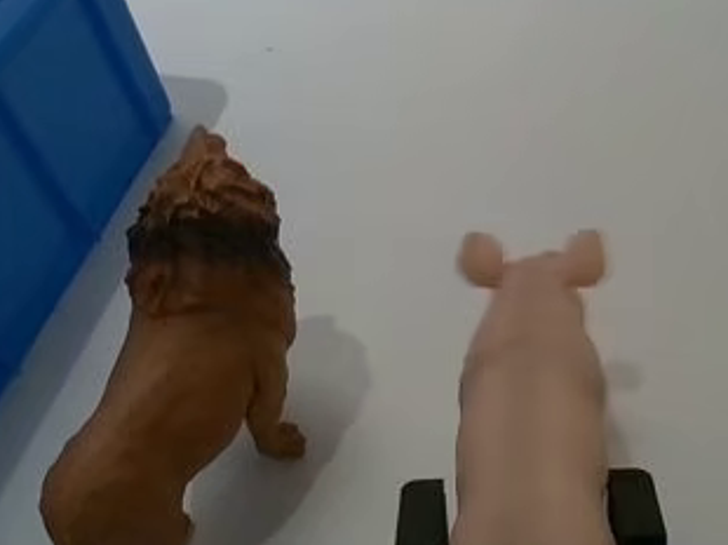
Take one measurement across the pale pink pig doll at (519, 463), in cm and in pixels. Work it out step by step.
Real span ≈ 2.7 cm
Edges: (455, 466), (608, 461)
Span in the image = √((608 - 455)² + (466 - 461)²) = 153 px
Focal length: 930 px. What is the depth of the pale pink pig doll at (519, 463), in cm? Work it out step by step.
Distance from the camera = focal length × real span / span in the image = 930 × 2.7 / 153 = 16.4 cm
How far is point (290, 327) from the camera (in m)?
0.20
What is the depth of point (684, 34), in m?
0.31
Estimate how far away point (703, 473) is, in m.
0.21
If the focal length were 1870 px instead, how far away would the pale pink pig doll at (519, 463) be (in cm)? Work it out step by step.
Distance from the camera = focal length × real span / span in the image = 1870 × 2.7 / 153 = 33.0 cm
